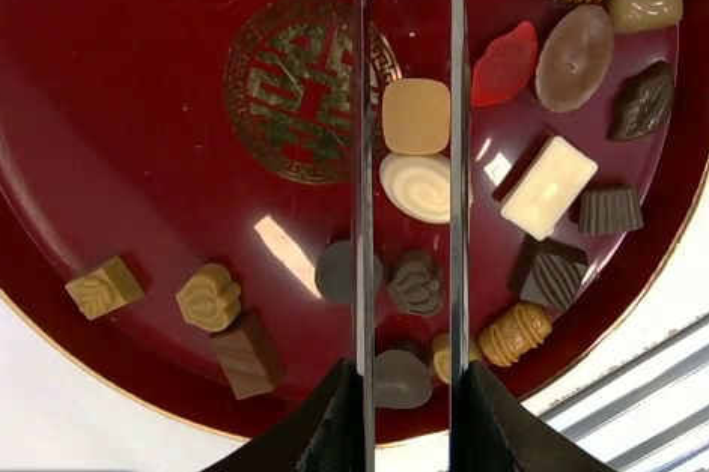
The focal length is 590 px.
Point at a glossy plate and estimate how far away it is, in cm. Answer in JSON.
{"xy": [152, 93], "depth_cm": 23.1}
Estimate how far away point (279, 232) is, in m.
0.251
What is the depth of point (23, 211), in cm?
24.9
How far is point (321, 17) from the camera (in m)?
0.218
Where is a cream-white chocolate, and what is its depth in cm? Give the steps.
Position in the image: (557, 176)
Endpoints: (520, 226), (578, 149)
Span in pixels = sqrt((578 - 520)^2 + (226 - 149)^2) = 96 px
Real span: about 3.6 cm
Distance = focal length * real span / span in pixels = 590 * 3.6 / 96 = 22.1 cm
